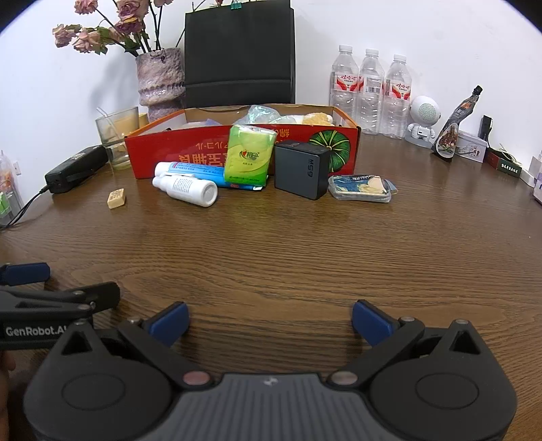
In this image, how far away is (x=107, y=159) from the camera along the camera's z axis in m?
0.441

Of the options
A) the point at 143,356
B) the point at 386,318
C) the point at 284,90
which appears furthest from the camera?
the point at 284,90

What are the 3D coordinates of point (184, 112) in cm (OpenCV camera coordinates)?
(-18.9, -29.2, 47.9)

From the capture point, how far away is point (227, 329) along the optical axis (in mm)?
150

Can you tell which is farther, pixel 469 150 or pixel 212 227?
pixel 469 150

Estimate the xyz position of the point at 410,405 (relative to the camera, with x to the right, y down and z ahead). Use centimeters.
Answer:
(3.1, 3.6, 4.1)

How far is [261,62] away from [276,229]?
0.434 m

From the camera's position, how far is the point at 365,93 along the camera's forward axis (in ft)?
1.630

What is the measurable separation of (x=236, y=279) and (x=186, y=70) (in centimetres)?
55.3

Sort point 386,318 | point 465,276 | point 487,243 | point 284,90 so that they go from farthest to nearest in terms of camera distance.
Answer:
point 284,90, point 487,243, point 465,276, point 386,318

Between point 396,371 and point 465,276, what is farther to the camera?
point 465,276

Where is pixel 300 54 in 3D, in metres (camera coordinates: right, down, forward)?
(0.077, -0.478, 0.500)

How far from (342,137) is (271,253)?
18.3 cm

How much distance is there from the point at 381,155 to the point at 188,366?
0.473 meters

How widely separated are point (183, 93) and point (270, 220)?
53.0cm

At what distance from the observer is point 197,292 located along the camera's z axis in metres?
0.173

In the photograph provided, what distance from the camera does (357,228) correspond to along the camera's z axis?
0.761ft

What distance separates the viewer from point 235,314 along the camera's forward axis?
159mm

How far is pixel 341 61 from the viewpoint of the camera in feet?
1.541

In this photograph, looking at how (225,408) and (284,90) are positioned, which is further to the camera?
(284,90)

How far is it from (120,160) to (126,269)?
303 millimetres

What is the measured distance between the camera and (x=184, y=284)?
180 millimetres

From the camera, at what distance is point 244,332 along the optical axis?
0.487 feet
